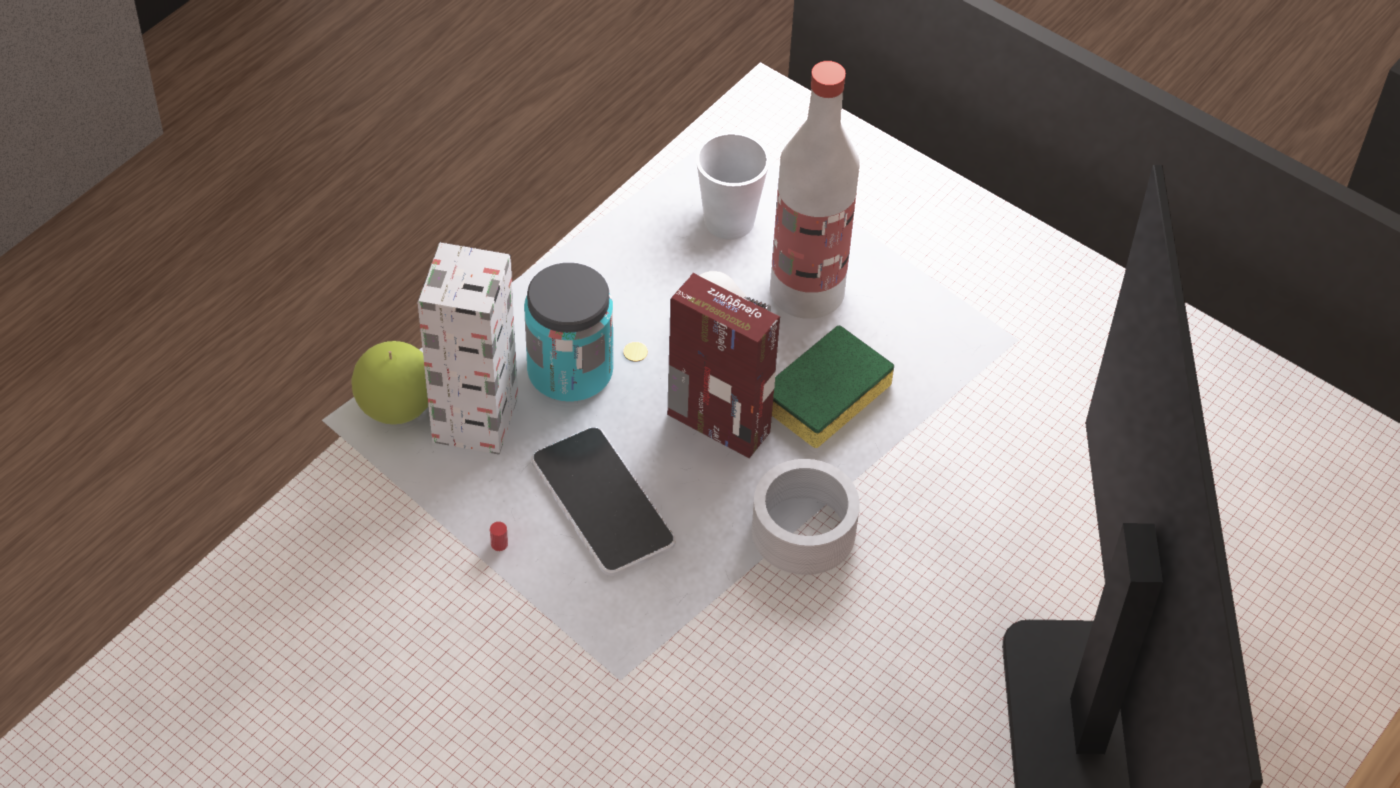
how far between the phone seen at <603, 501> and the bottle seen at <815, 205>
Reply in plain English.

roughly 0.3 meters

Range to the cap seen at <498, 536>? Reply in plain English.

Maybe 2.1 meters.

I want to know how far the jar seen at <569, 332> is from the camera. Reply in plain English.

About 2.1 meters.

